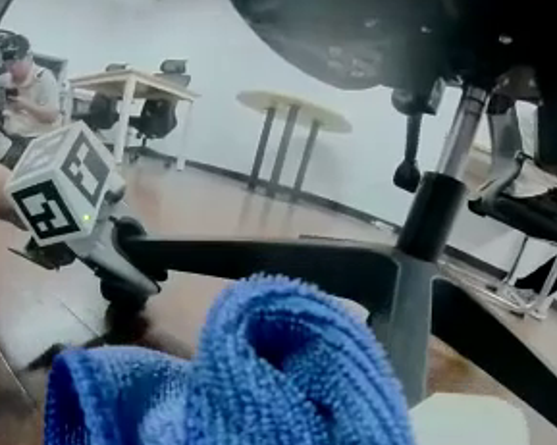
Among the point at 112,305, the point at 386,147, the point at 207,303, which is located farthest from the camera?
the point at 386,147

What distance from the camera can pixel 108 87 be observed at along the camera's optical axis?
8.627 feet

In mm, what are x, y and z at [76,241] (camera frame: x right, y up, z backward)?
(-192, -8, -252)

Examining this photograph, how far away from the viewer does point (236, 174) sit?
3121 mm

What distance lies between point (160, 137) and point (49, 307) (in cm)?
327.6

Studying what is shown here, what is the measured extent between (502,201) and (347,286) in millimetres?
1229

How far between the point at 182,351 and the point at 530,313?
1543 mm

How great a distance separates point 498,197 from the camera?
44.29 inches

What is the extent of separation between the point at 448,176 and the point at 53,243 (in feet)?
1.271

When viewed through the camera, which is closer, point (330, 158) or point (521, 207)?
point (521, 207)

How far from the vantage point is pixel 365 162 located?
271.5 centimetres

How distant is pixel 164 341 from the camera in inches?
12.08

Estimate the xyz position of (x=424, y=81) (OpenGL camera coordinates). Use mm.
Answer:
(141, 146, -278)

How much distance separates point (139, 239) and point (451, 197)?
1.093 feet

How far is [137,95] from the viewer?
9.643 ft

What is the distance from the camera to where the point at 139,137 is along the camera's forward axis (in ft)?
10.486

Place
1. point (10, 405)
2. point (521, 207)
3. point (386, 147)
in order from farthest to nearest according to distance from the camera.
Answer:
point (386, 147)
point (521, 207)
point (10, 405)

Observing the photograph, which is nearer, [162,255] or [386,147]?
[162,255]

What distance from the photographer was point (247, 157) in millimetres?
3092

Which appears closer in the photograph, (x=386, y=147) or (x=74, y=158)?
(x=74, y=158)

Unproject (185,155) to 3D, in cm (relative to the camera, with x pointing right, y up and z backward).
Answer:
(-102.8, 78.9, -335.0)

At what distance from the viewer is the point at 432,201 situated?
27.4cm

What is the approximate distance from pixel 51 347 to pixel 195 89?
11.602 ft
